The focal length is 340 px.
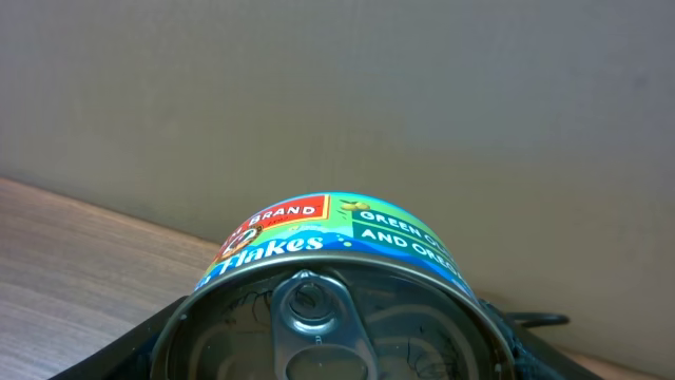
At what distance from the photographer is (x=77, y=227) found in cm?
34.5

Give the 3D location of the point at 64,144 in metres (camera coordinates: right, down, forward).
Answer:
(-0.286, -0.048, 0.359)

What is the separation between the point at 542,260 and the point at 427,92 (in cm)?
15.6

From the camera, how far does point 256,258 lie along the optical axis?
0.06 meters

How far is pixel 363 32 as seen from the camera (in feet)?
0.70

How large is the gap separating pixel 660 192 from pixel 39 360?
0.42 meters

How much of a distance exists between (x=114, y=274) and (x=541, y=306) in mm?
367

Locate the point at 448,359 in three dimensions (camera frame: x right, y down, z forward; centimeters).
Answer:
(2.3, 3.5, 7.0)

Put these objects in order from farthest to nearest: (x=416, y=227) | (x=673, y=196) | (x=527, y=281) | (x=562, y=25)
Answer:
(x=527, y=281) > (x=673, y=196) > (x=562, y=25) > (x=416, y=227)

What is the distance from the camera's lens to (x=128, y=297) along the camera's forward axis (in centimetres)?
28.5

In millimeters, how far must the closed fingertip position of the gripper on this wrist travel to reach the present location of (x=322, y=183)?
194

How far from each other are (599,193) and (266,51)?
0.796 ft

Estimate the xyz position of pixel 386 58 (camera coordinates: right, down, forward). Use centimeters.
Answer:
(3.3, -8.3, 21.8)

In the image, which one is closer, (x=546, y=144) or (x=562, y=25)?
(x=562, y=25)

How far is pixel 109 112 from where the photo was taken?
31.6 centimetres

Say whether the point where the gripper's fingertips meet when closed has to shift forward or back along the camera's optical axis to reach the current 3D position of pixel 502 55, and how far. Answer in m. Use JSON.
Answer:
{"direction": "forward", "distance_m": 0.102}

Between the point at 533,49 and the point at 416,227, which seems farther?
the point at 533,49

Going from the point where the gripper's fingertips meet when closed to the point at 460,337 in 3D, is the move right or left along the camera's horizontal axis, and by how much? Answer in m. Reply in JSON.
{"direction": "right", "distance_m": 0.025}

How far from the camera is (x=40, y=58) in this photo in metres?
0.31

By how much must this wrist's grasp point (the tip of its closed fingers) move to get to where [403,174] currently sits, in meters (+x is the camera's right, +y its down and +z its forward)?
(0.052, -0.045, 0.162)

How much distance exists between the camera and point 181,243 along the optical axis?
34.0 cm

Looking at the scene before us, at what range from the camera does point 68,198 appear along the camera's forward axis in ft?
1.25

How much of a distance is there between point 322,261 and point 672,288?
30.1 cm

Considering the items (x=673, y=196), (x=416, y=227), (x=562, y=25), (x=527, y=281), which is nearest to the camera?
(x=416, y=227)

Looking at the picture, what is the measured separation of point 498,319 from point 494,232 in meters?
0.20

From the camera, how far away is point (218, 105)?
276 millimetres

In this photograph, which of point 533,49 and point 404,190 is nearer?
point 533,49
